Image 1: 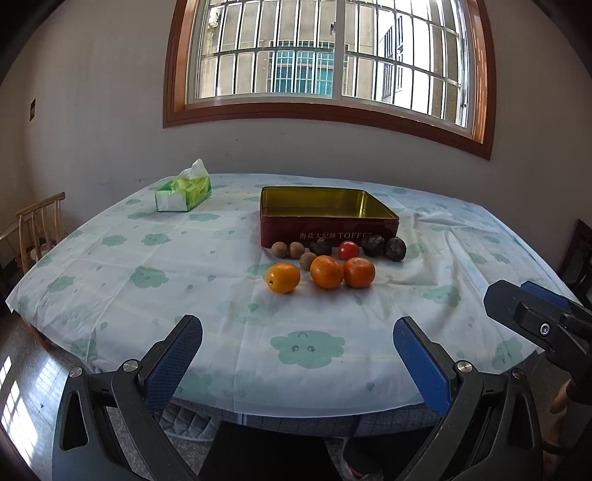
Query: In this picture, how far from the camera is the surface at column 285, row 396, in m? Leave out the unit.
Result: 0.160
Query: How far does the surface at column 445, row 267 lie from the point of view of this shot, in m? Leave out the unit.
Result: 0.326
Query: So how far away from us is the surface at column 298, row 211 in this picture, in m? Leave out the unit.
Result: 0.490
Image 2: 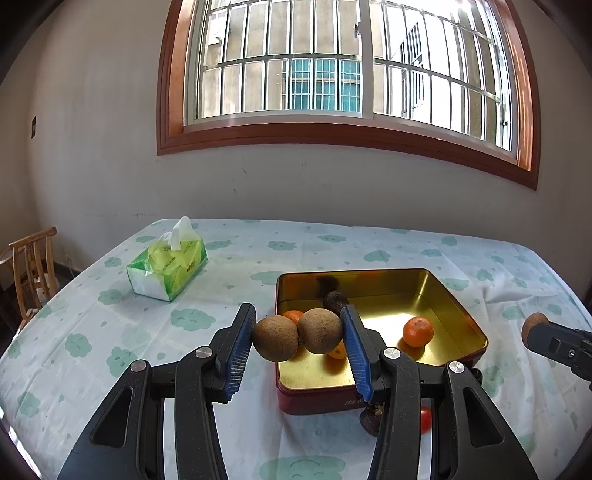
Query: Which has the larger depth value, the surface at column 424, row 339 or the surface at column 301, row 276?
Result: surface at column 301, row 276
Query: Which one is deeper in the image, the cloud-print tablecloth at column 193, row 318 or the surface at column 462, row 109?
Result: surface at column 462, row 109
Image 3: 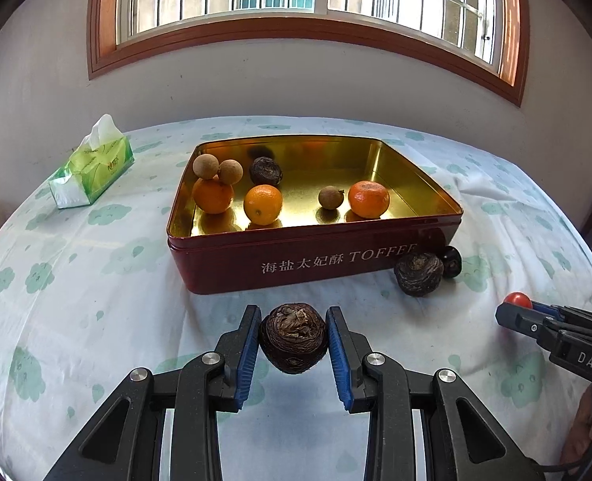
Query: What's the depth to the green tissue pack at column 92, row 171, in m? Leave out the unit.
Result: 0.240
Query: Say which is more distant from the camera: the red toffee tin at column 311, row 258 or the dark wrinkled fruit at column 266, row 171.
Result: dark wrinkled fruit
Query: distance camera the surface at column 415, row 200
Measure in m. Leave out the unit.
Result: 0.251
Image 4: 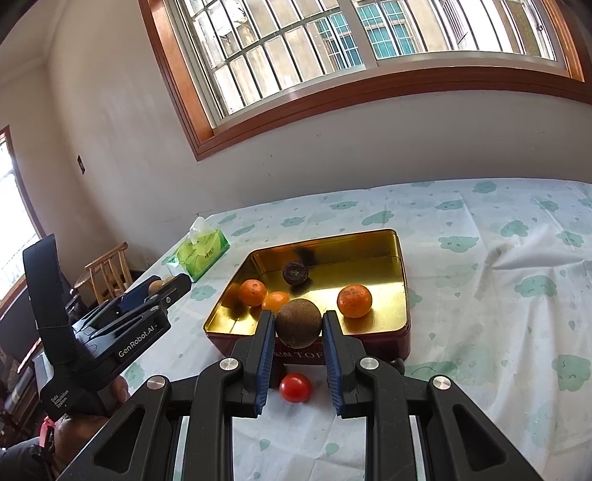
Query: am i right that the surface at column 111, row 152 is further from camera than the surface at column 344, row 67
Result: Yes
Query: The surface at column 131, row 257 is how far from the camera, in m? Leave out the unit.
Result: 2.128
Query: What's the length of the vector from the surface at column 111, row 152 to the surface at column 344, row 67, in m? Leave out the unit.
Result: 1.576
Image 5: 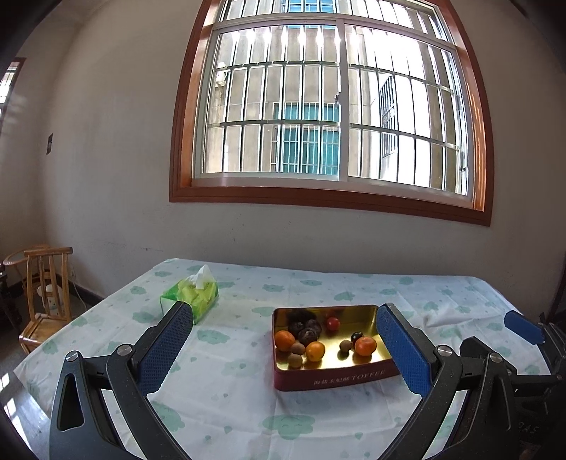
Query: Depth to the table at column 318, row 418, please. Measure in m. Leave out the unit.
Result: 0.230
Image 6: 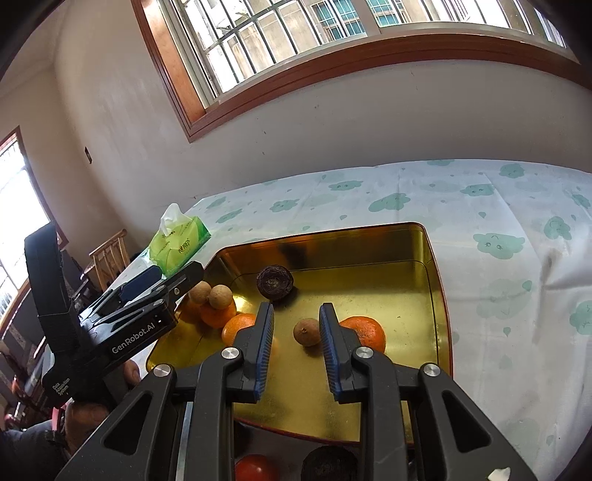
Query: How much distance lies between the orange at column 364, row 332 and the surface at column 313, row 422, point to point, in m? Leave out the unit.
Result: 0.078
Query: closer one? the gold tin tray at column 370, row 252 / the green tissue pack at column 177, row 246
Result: gold tin tray
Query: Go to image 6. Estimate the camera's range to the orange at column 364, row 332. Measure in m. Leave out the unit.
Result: 0.144
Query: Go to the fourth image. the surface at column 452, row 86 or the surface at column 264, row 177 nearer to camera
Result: surface at column 452, row 86
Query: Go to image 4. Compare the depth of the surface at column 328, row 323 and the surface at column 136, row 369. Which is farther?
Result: surface at column 136, row 369
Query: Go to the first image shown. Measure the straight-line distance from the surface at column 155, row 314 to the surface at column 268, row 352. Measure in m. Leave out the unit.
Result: 0.136
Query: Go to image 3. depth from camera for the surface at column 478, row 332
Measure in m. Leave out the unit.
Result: 0.143
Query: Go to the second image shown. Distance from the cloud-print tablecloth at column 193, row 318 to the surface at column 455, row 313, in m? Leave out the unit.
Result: 0.364
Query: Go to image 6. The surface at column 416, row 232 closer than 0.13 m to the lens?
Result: No
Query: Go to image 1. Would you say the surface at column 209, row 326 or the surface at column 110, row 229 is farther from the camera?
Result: surface at column 110, row 229
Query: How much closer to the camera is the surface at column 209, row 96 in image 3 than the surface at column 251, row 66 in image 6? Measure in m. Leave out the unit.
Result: 0.092
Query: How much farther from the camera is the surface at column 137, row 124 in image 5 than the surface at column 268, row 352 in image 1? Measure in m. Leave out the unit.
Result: 0.645
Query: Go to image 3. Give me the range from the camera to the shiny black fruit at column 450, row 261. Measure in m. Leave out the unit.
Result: 0.176
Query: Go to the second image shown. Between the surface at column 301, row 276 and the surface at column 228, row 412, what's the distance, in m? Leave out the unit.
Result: 0.200
